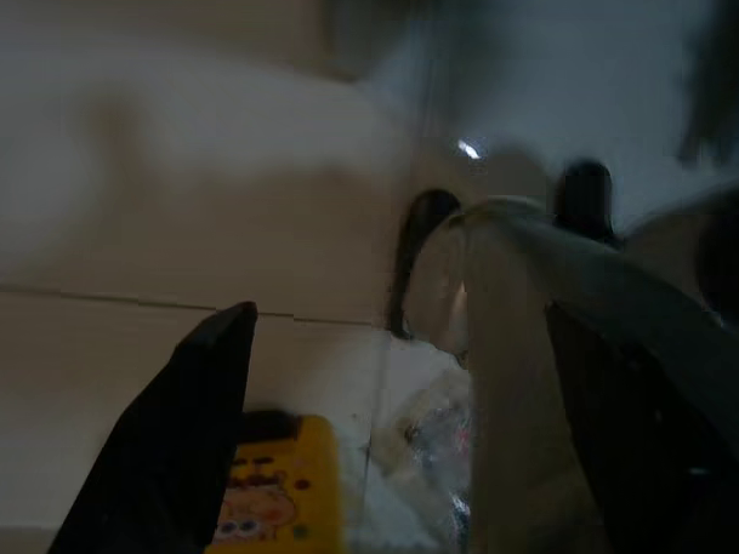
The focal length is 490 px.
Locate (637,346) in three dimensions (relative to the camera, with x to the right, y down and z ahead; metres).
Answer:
(0.046, 0.012, 0.082)

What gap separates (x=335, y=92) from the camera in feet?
1.71

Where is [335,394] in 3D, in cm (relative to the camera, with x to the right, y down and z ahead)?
(-4.5, 15.5, 64.3)

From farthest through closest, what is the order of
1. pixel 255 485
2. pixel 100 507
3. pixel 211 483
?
pixel 255 485
pixel 211 483
pixel 100 507

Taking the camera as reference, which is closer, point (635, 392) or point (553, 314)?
point (635, 392)

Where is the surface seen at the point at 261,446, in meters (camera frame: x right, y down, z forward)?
(-0.123, 0.194, 0.554)

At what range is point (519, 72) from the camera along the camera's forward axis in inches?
20.51

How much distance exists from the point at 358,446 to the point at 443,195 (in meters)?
0.36

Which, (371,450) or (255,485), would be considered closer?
(255,485)

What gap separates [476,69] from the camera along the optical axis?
0.52 m

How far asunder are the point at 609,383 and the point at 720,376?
1.08 inches

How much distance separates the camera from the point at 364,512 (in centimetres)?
70.0

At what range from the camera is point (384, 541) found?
72.0cm

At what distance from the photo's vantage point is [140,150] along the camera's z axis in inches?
21.14

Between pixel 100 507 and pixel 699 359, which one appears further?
pixel 699 359

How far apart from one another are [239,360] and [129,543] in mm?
40

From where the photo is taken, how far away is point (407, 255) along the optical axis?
1.895 feet

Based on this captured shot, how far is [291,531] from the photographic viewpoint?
469 mm

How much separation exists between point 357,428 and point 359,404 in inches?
1.56

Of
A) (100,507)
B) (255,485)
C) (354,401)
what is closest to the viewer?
(100,507)

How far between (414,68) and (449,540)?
24.96 inches

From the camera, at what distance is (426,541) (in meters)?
0.69

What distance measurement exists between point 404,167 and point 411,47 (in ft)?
0.41
